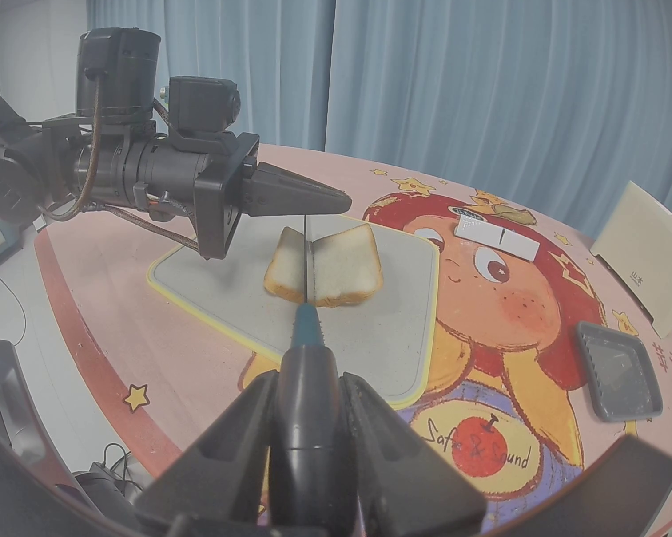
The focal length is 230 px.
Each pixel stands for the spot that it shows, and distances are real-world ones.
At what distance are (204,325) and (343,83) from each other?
3.327 feet

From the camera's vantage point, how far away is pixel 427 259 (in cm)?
23.1

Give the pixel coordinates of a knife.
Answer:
(303, 334)

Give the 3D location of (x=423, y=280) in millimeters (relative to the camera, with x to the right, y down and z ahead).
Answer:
(80, 11, 208)

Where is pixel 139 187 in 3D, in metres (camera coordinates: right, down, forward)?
(-0.114, -0.047, 0.102)

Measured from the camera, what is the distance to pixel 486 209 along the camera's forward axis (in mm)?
369

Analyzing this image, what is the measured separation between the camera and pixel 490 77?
0.572 meters

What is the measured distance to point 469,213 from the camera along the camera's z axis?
0.343 m

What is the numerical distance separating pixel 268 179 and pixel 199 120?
55 millimetres

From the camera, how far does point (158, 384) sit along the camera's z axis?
4.38 inches

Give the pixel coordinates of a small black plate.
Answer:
[619,369]

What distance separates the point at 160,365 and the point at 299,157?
478 millimetres

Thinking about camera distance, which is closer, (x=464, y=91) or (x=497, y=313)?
(x=497, y=313)

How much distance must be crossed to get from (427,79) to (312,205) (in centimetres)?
92.9

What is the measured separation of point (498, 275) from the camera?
230mm

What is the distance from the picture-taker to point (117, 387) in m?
0.101

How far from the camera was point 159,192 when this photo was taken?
112 millimetres

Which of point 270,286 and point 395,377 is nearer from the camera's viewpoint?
point 395,377

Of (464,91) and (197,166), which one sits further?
(464,91)
